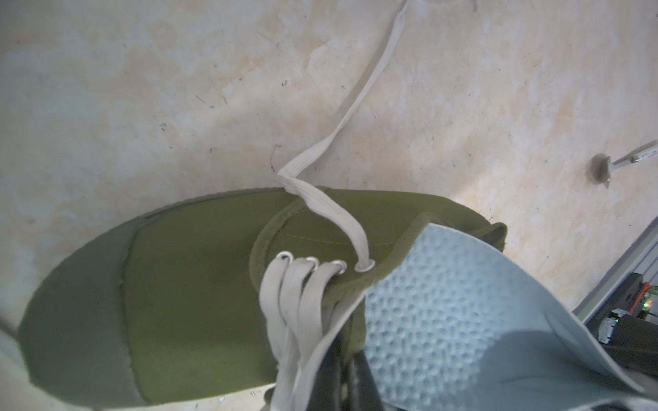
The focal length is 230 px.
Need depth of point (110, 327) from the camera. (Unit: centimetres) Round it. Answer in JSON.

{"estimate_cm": 9}

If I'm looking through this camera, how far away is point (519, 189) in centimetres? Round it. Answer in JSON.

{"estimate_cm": 24}

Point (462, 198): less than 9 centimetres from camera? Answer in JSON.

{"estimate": false}

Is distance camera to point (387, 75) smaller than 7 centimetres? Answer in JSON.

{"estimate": false}

